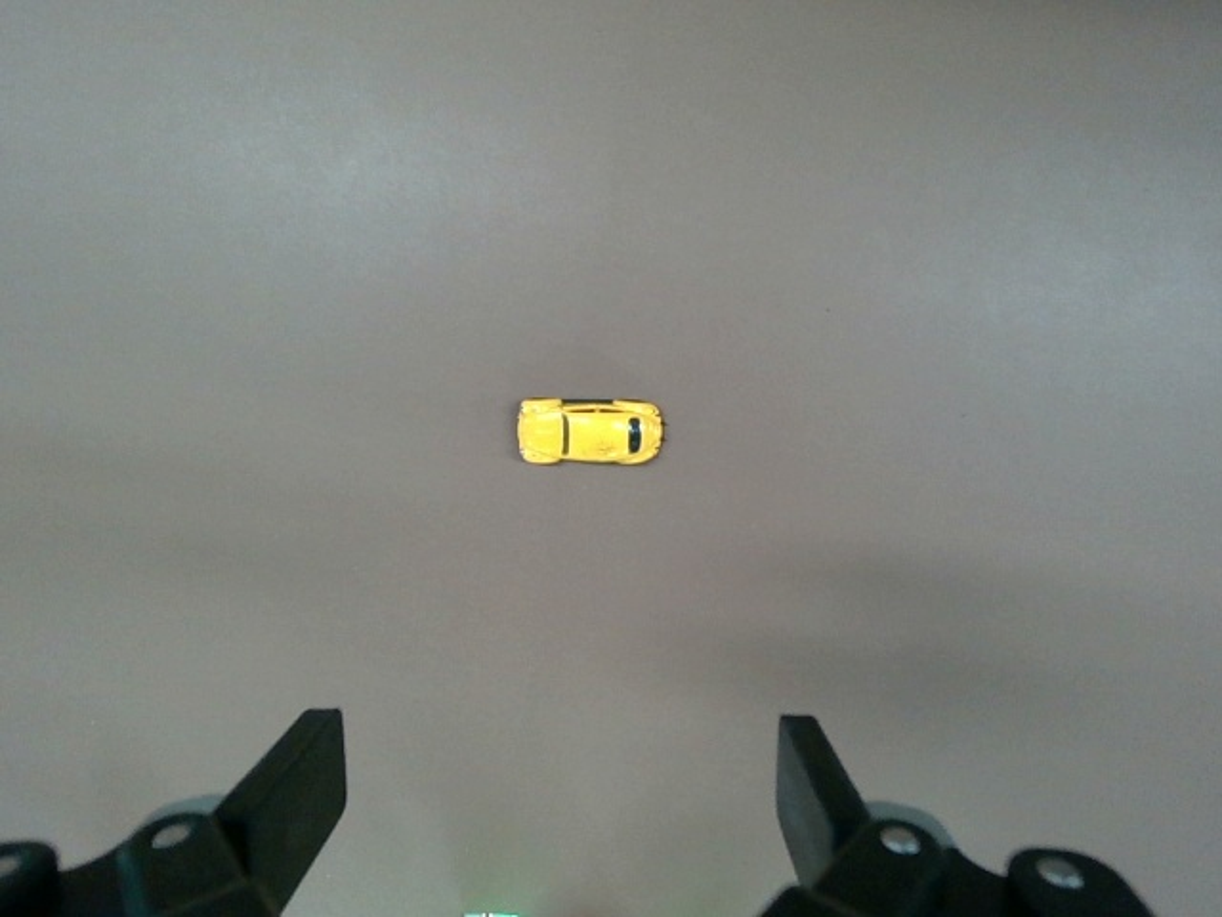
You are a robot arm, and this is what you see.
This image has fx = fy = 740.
**Give me the width of the yellow beetle car, please. Tell me briefly.**
45 millimeters, roughly.

**what length is the yellow beetle car
Tell me briefly.**
About 104 millimeters.

**Where along the depth axis is the yellow beetle car, counting from the camera? Tell me briefly.**
Around 530 millimeters.

